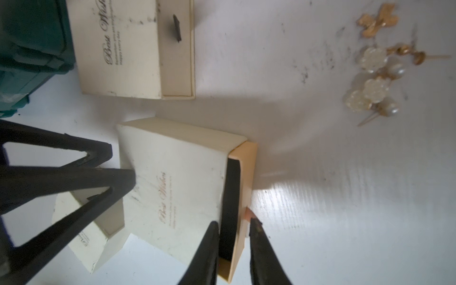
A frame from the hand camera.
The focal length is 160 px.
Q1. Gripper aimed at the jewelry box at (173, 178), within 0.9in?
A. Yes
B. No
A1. B. No

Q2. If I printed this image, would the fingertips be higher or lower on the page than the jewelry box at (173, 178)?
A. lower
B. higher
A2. A. lower

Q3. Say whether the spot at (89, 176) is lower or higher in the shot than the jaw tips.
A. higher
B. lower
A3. A. higher

